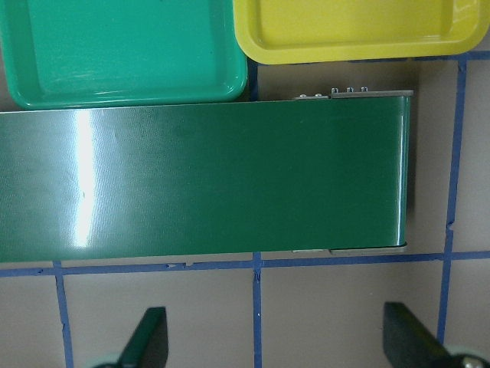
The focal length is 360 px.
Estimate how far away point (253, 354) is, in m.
0.464
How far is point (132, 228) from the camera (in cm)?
35.7
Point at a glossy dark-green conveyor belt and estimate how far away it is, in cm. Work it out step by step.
Location: (246, 176)
Opposite edges: (201, 104), (207, 252)
Size in the image = √((207 - 201)² + (252 - 104)²) = 148 px
Actual size ≈ 14.6 cm
Distance = focal length × actual size / size in the image = 360 × 14.6 / 148 = 35.5 cm
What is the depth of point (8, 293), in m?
0.443
